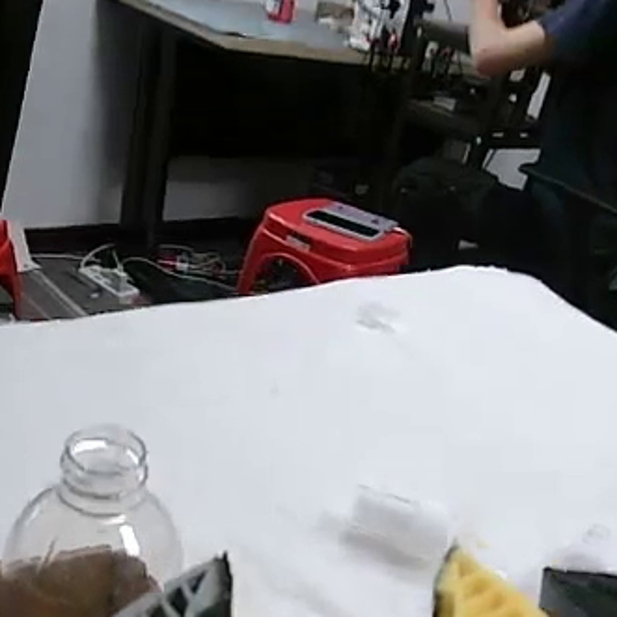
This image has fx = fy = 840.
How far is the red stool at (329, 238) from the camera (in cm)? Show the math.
Actual span ≈ 30.2 cm
Endpoints: (248, 250), (400, 229)
Span in pixels = sqrt((400 - 248)^2 + (250 - 229)^2) = 153 px
Distance from the camera = focal length * actual span / span in pixels = 840 * 30.2 / 153 = 165.8 cm
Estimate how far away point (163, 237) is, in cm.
225.6
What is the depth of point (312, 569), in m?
0.332
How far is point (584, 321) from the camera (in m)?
0.613
